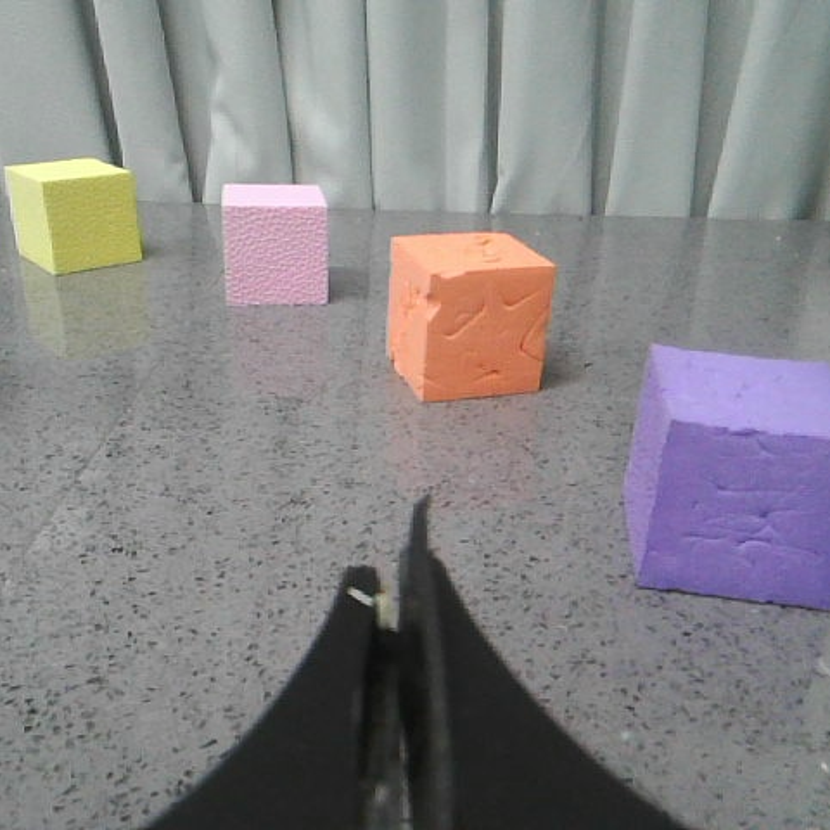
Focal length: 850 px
For a robot that picked up the yellow cube at <76, 223>, which way would it carry it to reach the purple cube at <753, 466>, left or right in the frame?
right

To get the yellow cube at <76, 223> onto the purple cube at <753, 466>, is the required image direction down or up?
down

With respect to the camera, is the yellow cube at <76, 223> moved farther or closer when it's brought to the purple cube at <753, 466>?
closer

